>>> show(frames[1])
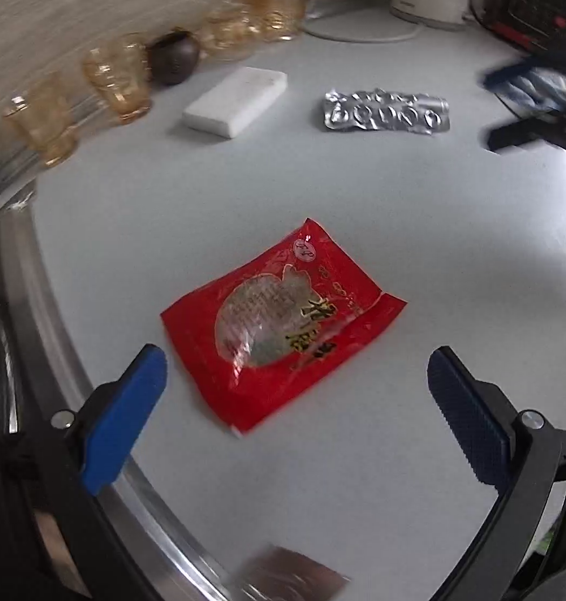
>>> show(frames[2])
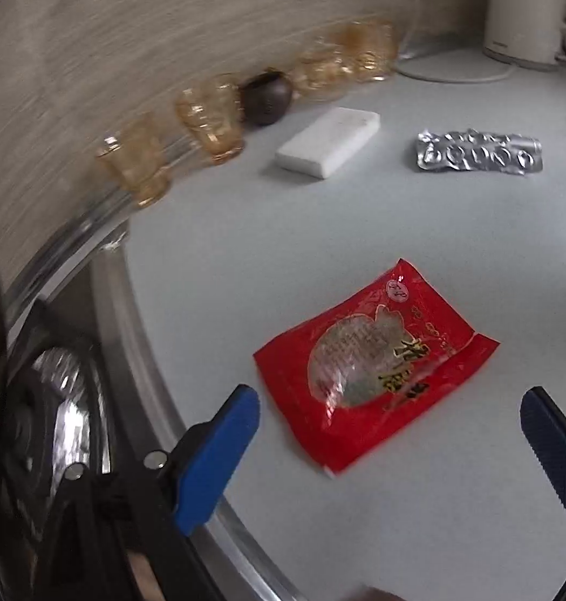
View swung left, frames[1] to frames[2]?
Yes

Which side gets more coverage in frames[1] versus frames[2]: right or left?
Right

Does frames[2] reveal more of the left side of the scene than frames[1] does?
Yes

